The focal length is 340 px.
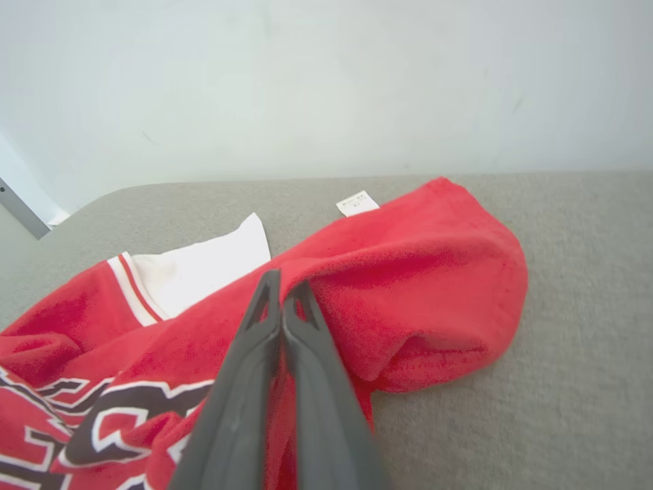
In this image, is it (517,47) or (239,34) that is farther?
(239,34)

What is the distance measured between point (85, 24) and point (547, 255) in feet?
2.100

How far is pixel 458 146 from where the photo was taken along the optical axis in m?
0.425

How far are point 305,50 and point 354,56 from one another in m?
0.060

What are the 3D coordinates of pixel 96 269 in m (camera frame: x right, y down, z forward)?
(-0.157, 0.016, 0.213)

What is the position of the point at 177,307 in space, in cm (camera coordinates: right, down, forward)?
(-10.2, 4.3, 21.8)

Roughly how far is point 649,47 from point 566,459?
1.251 ft

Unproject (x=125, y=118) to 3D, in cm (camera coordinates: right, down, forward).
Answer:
(-34.7, -22.1, 56.1)

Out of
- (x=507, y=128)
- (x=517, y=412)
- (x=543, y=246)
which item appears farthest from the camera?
(x=507, y=128)

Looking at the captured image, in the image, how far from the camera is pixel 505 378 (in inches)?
5.13

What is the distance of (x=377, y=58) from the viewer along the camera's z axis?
391 mm

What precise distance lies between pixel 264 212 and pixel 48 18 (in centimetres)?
52.6

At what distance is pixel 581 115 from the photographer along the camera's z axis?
36.5 cm

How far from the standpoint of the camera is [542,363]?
131 mm

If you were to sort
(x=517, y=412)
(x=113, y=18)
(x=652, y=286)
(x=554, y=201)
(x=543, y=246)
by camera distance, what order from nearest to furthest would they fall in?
1. (x=517, y=412)
2. (x=652, y=286)
3. (x=543, y=246)
4. (x=554, y=201)
5. (x=113, y=18)

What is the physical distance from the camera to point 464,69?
0.372 metres

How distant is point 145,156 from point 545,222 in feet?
2.093

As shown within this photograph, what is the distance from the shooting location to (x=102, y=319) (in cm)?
20.0

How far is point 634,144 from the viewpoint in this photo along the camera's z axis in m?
0.365

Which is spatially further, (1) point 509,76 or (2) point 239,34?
(2) point 239,34

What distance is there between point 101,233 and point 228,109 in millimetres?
249

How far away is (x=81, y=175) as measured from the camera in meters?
0.705

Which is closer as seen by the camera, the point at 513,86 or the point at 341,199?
the point at 341,199
